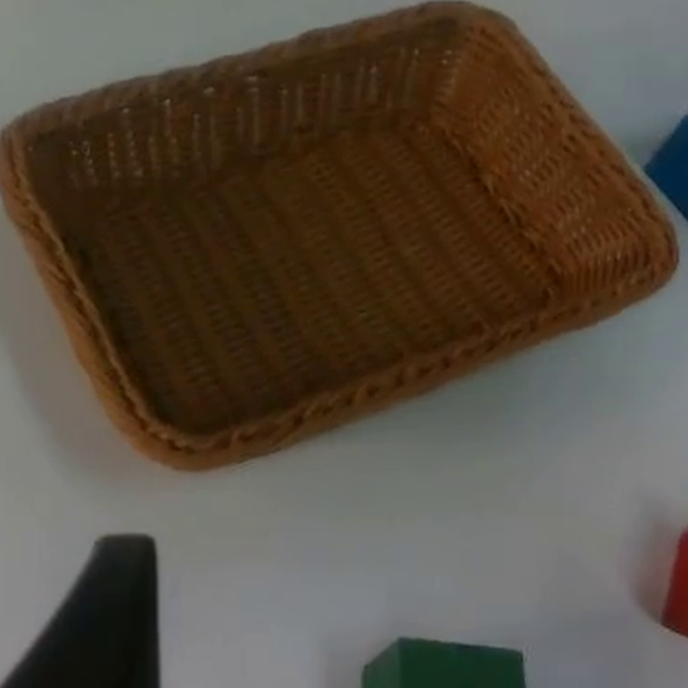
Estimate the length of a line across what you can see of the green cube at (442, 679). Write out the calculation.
Real size ≈ 6.4 cm
Edge pixels: (362, 679), (523, 679)
Size in pixels = 523 − 362 = 161 px
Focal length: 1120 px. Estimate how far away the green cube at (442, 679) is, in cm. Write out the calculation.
Distance from the camera = focal length × real size / size in pixels = 1120 × 6.4 / 161 = 44.5 cm
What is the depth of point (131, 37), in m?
0.644
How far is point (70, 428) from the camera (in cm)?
50.8
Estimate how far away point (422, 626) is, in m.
0.485
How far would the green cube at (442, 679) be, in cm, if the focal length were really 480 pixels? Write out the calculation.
Distance from the camera = focal length × real size / size in pixels = 480 × 6.4 / 161 = 19.1 cm
